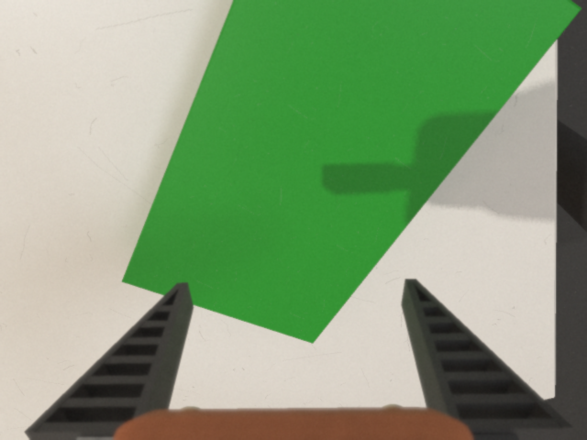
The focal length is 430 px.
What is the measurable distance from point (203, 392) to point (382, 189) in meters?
0.22

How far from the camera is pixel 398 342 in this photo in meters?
0.30

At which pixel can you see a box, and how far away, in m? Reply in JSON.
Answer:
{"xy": [326, 145], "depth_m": 0.185}

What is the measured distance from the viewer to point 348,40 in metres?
0.16

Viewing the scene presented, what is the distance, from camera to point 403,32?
0.527 ft

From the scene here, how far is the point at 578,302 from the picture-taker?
3.823ft

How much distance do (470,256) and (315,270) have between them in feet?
0.32

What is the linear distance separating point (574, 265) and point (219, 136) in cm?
117.9

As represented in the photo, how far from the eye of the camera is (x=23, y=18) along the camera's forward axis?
0.18 meters

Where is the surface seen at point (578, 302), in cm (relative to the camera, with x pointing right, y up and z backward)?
(76.6, -22.1, -116.3)

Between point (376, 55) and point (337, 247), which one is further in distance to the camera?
point (337, 247)

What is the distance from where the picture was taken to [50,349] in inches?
11.34

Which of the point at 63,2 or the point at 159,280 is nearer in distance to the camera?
the point at 63,2

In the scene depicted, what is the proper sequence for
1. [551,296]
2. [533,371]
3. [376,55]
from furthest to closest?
[533,371]
[551,296]
[376,55]

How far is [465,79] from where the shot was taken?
171mm

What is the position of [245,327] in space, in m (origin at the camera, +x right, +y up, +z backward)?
(-0.031, -0.070, -0.282)

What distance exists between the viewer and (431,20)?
0.520ft

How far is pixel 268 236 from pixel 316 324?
0.224 ft
